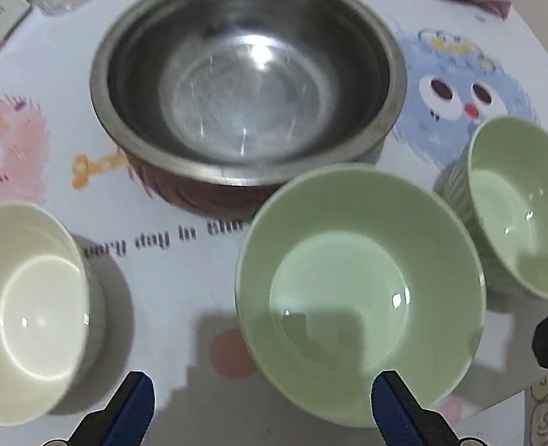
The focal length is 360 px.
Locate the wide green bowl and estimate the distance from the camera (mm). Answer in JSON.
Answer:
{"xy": [354, 292], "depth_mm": 206}

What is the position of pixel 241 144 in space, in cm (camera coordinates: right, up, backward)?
(-2.0, 5.1, -22.8)

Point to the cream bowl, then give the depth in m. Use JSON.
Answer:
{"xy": [10, 310], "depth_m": 0.187}

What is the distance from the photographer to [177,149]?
0.695 feet

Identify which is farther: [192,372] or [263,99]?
[263,99]

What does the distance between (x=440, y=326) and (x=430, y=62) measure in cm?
22.9

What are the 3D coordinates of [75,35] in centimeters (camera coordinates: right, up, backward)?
(-18.0, 18.5, -26.6)

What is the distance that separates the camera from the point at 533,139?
0.638ft

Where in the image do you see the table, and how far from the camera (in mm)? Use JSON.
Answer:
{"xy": [174, 292], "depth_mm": 199}

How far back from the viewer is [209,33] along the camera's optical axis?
0.803 ft

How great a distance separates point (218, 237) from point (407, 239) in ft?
0.358

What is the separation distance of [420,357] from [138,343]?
161mm

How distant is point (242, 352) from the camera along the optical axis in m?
0.191

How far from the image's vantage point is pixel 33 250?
0.616 ft

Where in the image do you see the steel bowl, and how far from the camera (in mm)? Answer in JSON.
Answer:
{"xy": [250, 76], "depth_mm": 248}

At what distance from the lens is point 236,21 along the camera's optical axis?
24.6 centimetres

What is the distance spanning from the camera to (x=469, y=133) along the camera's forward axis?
9.97 inches

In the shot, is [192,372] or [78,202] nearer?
[192,372]

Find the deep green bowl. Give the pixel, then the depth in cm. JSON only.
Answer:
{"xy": [529, 210], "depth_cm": 22.4}

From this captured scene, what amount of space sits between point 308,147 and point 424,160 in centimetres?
8.6

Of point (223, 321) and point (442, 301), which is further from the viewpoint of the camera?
point (223, 321)

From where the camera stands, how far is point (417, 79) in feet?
0.872
